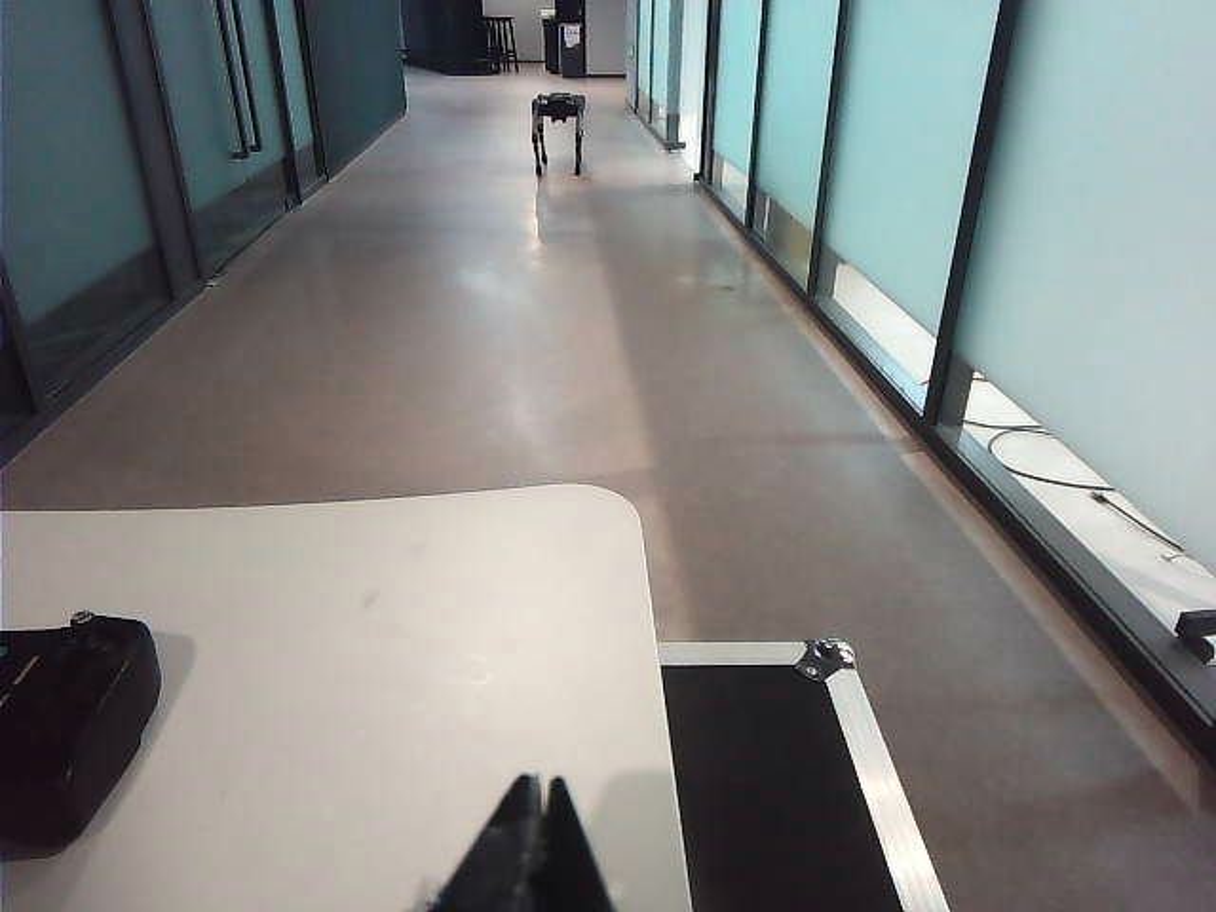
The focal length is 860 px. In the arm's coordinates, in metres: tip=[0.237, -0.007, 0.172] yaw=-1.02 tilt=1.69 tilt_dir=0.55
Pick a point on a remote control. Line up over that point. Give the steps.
Remote control: pixel (67, 722)
Where the gripper would land: below the image
Offset right in the image ~ -0.217 m
Offset up in the image ~ 0.199 m
Image right, in the arm's axes = (cos(yaw), sin(yaw)) = (cos(-1.02), sin(-1.02)) = (0.523, -0.852)
Image up, in the arm's axes = (-sin(yaw), cos(yaw)) = (0.852, 0.523)
Move = offset right * image right + offset up * image up = -0.217 * (0.523, -0.852) + 0.199 * (0.852, 0.523) = (0.056, 0.289) m
New position = tip + move = (0.237, -0.007) + (0.056, 0.289) = (0.293, 0.282) m
Distance to move = sqrt(0.056**2 + 0.289**2) = 0.294 m
Lined up before the move (within 0.02 m)? 0.294 >= 0.02, so no
